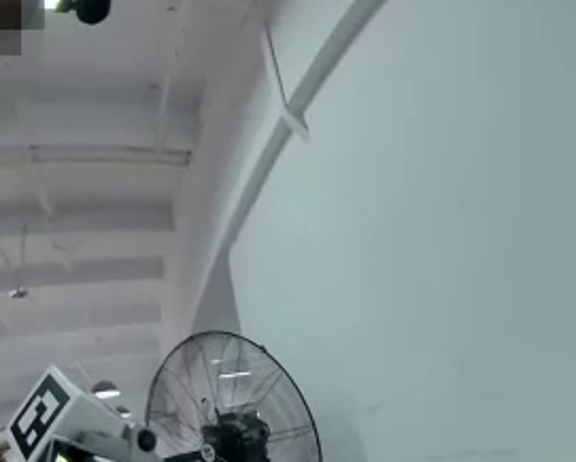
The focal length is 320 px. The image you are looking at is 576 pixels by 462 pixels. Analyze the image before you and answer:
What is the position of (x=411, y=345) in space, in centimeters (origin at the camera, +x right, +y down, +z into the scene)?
(27.6, 24.9, 65.6)

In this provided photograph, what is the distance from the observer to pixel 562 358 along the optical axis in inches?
13.99

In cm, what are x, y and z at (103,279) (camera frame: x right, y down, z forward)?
(-245.4, 49.6, 419.8)

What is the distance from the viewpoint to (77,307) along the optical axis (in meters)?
4.630

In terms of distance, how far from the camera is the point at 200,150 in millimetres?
2628

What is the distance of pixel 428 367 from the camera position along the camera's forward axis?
23.59 inches

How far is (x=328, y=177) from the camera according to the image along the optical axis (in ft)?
3.493

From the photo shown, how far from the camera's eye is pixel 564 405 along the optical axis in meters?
0.327

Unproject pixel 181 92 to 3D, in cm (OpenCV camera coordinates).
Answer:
(-80.7, -106.1, 257.6)

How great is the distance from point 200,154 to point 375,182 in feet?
6.590

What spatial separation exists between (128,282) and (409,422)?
4.484 metres

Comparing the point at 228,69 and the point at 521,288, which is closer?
the point at 521,288

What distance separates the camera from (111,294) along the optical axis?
465.0cm

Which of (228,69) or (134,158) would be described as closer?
(228,69)

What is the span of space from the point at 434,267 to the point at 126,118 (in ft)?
8.747

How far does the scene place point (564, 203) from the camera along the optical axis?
0.413 metres

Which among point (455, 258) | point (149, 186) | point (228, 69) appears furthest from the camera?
point (149, 186)

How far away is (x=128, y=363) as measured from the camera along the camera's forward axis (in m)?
5.316

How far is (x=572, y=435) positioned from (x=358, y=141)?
2.880ft

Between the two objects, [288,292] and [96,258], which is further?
[96,258]

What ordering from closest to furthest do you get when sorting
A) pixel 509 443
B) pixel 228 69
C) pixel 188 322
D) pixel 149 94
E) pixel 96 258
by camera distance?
pixel 509 443, pixel 228 69, pixel 149 94, pixel 188 322, pixel 96 258

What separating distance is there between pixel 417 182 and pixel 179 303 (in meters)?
3.114

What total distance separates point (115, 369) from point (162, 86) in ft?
15.741
